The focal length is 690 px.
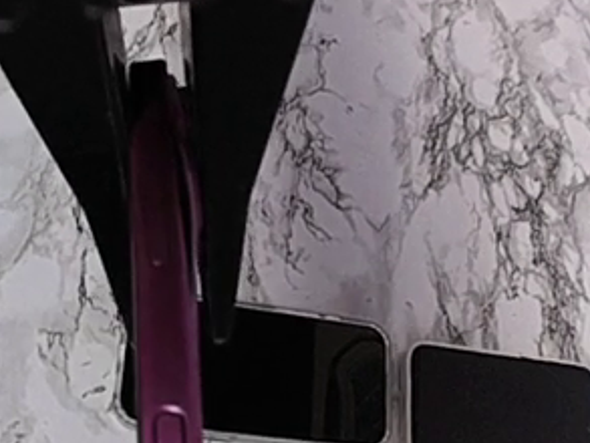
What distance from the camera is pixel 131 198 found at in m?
0.10

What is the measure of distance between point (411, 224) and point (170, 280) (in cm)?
37.6

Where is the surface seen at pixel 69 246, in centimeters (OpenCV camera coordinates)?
(-12.2, 1.3, 36.3)

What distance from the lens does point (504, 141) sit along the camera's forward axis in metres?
0.53

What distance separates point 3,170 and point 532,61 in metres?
0.46

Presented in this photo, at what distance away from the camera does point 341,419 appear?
36.0 centimetres

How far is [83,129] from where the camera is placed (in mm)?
108

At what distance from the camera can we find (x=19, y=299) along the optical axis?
1.114ft

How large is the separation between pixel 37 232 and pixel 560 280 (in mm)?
358

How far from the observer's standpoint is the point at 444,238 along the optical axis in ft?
1.51

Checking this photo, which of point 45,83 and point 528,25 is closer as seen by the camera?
point 45,83

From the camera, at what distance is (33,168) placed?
1.237 ft

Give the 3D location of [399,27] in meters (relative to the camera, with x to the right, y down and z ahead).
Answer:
(0.087, -0.157, 0.547)

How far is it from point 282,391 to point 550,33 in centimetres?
46.2

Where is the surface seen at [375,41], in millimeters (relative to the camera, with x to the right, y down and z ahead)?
(65, -139, 528)

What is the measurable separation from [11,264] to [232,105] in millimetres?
274

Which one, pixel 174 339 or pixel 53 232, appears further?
pixel 53 232

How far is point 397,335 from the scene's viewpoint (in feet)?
1.35

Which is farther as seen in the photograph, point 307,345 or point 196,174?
point 307,345

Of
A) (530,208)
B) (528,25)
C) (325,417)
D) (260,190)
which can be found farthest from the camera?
(528,25)

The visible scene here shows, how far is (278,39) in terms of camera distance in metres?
0.11

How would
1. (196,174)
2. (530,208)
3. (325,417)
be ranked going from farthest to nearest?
1. (530,208)
2. (325,417)
3. (196,174)

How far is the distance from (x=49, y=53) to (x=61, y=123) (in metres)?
0.01
